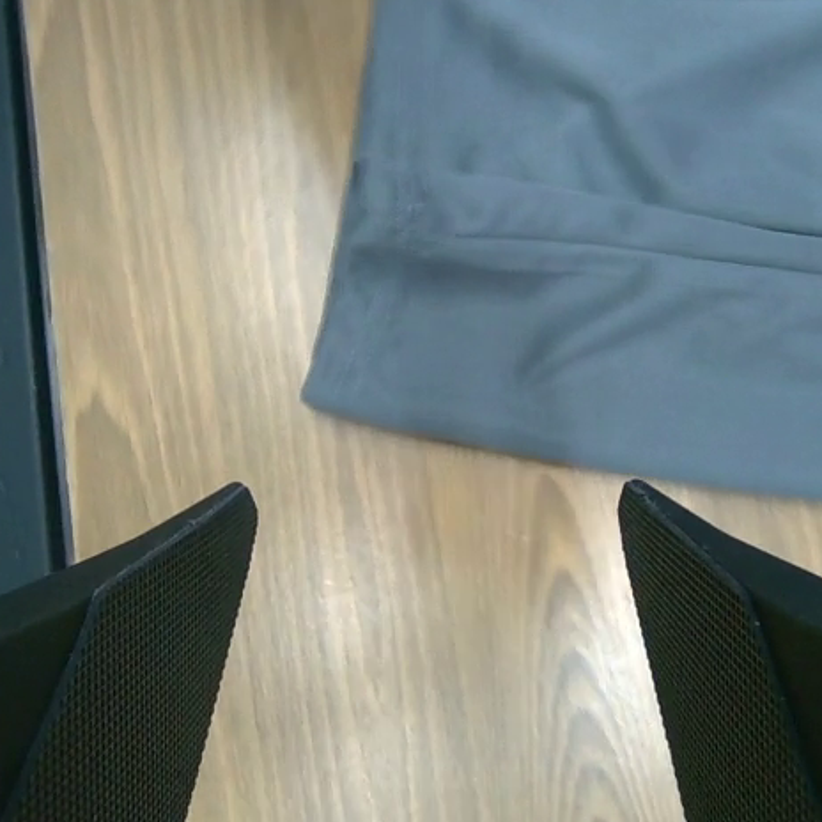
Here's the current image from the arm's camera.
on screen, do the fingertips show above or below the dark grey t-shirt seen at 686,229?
Below.
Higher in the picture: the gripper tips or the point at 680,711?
The gripper tips.
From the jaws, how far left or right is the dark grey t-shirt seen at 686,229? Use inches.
Right: 3.6 in.
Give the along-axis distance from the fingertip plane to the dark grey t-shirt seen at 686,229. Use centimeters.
13.3 cm.
